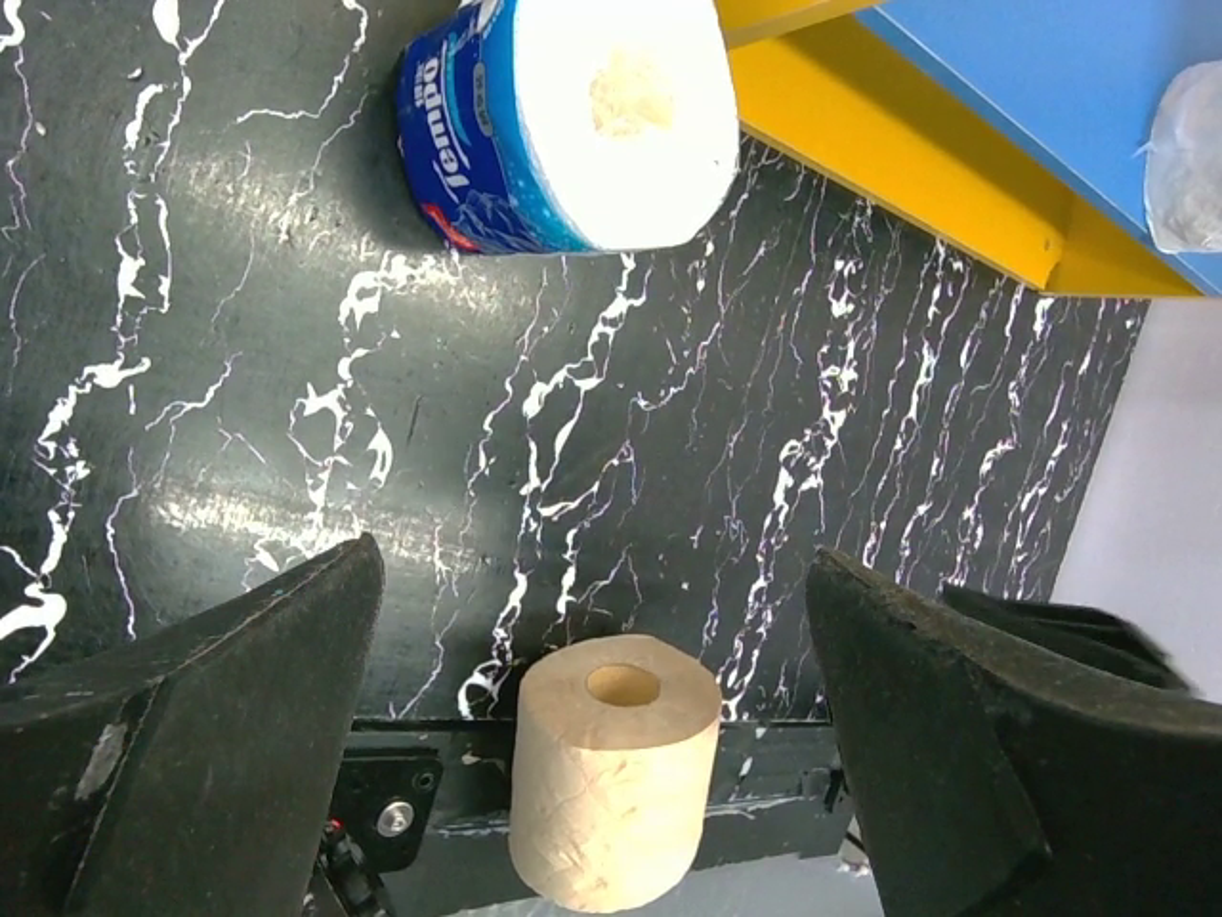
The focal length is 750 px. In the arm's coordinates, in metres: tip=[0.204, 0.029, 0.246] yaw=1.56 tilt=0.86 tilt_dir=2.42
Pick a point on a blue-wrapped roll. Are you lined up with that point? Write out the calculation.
Blue-wrapped roll: pixel (573, 115)
Where the gripper would land, going straight down: (280, 398)
Error right in the picture ≈ 0.080 m
Error up in the picture ≈ 0.107 m
Picture right, in the arm's axes = (cos(yaw), sin(yaw)) = (cos(1.56), sin(1.56)) = (0.011, 1.000)
Picture up, in the arm's axes = (-sin(yaw), cos(yaw)) = (-1.000, 0.011)
Move = error right · picture right + error up · picture up = 0.080 · (0.011, 1.000) + 0.107 · (-1.000, 0.011) = (-0.106, 0.081) m
Target = tip + move = (0.204, 0.029) + (-0.106, 0.081) = (0.098, 0.110) m
Distance to move = √((-0.106)² + 0.081²) = 0.133 m
Lined up (within 0.02 m)? 0.133 ≥ 0.02, so no
